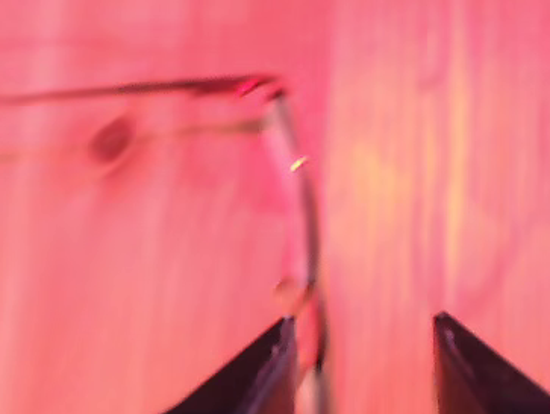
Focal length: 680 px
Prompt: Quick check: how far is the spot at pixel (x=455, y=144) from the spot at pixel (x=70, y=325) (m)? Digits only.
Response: 0.121

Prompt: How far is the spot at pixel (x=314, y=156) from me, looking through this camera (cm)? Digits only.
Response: 19.7

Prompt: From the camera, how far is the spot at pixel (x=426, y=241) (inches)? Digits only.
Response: 7.4

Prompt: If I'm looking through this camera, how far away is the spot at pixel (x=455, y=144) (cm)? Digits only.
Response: 18.9

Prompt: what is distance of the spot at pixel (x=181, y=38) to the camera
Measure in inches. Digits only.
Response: 8.3

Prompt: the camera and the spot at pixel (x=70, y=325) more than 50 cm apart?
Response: No.

